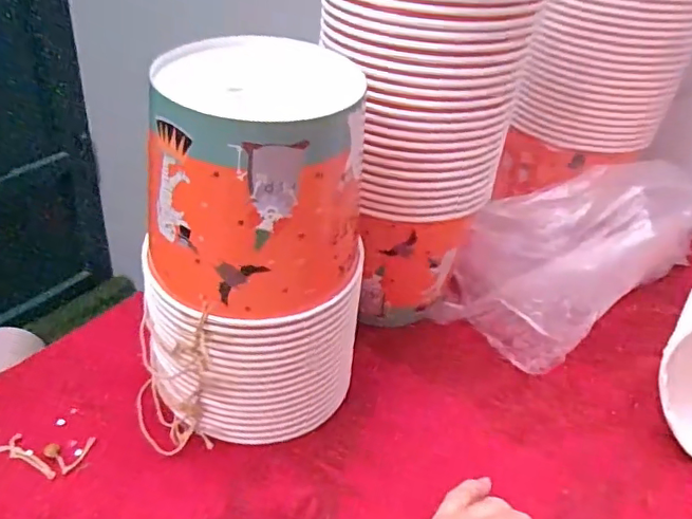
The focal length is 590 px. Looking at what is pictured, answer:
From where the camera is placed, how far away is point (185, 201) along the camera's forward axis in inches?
13.47

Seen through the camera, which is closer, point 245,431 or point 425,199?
point 245,431

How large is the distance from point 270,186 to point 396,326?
270 mm

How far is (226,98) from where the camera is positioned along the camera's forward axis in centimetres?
33.9

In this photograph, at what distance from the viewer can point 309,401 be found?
0.459 m

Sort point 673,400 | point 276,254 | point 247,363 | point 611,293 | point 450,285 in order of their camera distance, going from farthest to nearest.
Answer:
point 450,285, point 611,293, point 673,400, point 247,363, point 276,254

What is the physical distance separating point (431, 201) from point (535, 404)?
0.191 metres

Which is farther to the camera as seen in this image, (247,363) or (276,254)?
(247,363)

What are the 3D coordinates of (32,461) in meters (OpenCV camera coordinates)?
(-0.232, 0.149, 0.415)

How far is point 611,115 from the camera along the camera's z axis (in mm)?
635

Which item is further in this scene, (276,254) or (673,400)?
(673,400)

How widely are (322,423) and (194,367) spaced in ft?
0.415

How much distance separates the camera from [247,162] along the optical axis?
0.322 meters

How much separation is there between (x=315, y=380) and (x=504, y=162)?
36.6 centimetres

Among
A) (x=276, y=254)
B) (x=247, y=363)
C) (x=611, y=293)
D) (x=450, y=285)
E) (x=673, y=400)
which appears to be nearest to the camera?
(x=276, y=254)

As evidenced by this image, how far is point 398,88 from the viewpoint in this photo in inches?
17.97

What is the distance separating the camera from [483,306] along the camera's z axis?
580mm

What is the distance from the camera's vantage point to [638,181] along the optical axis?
605mm

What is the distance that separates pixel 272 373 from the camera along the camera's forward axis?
429 millimetres

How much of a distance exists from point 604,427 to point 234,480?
0.989 ft

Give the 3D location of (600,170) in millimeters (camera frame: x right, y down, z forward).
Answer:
(251, -88, 613)

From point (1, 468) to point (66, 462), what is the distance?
0.045 m

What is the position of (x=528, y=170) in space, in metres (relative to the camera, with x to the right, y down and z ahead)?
(0.205, -0.101, 0.695)
